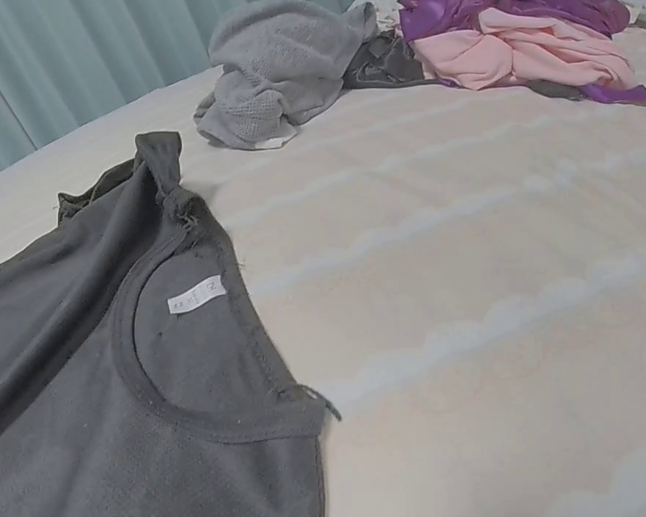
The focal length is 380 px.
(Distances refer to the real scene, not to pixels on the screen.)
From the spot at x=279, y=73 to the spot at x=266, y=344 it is 307 millimetres.
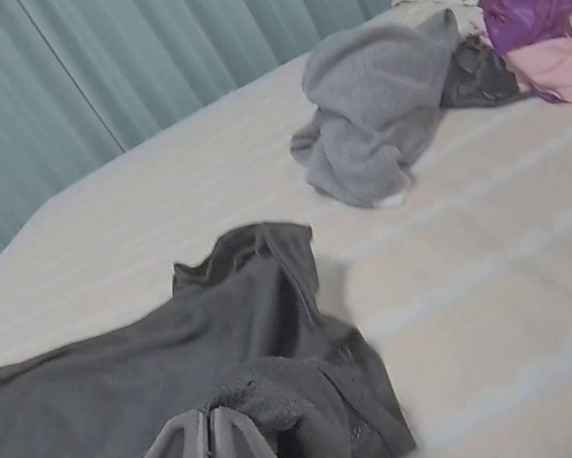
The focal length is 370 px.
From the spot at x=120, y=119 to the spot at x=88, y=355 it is 1419 millimetres.
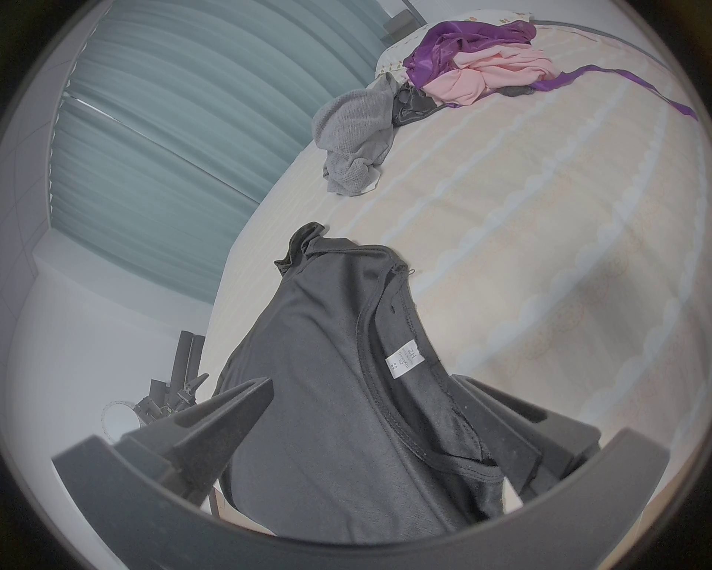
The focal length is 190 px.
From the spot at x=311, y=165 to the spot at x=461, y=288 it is 676 millimetres.
